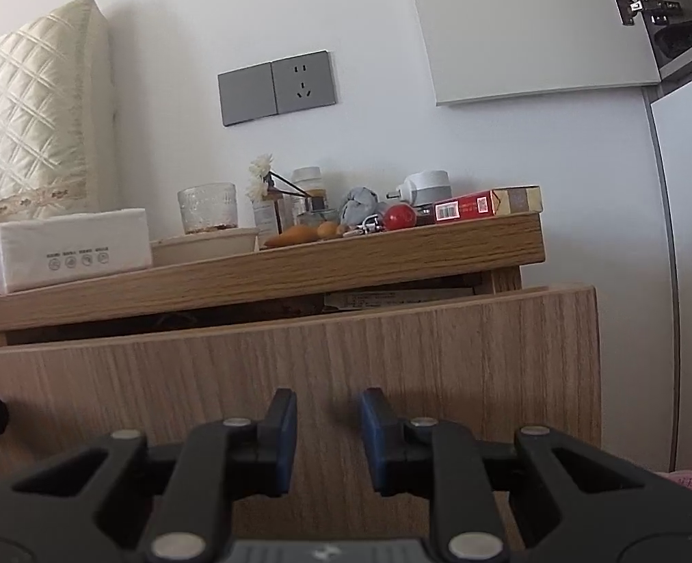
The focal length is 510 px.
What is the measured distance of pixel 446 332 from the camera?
148 mm

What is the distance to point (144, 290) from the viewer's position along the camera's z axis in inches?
10.46

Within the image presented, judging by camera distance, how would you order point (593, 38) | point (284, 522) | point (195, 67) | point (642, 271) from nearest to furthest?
point (284, 522) → point (593, 38) → point (642, 271) → point (195, 67)

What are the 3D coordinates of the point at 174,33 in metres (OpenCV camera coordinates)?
(-0.269, -0.393, 0.708)

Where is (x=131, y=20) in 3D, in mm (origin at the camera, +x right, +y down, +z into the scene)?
(-354, -435, 715)

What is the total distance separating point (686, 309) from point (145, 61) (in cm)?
90.2

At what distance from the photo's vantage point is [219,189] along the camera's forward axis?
604 mm

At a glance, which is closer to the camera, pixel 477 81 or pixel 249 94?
pixel 477 81

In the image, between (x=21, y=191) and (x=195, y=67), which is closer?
(x=21, y=191)

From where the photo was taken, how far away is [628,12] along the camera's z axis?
22.76 inches

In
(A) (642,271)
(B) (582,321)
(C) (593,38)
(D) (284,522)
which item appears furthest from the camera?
(A) (642,271)

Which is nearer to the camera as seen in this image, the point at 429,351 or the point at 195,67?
the point at 429,351

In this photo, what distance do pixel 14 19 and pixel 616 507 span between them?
1111 mm

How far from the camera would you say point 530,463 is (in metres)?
0.082

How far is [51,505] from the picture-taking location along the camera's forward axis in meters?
0.059

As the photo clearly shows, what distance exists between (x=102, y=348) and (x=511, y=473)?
0.147m

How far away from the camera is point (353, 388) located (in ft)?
0.506

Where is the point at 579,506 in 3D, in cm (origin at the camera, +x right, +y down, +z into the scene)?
(3.4, 3.2, 6.3)

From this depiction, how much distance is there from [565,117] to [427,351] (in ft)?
2.038

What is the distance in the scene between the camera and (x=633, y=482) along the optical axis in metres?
0.069

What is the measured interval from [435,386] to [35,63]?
2.535 ft

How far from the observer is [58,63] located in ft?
2.048

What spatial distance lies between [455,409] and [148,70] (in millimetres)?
764
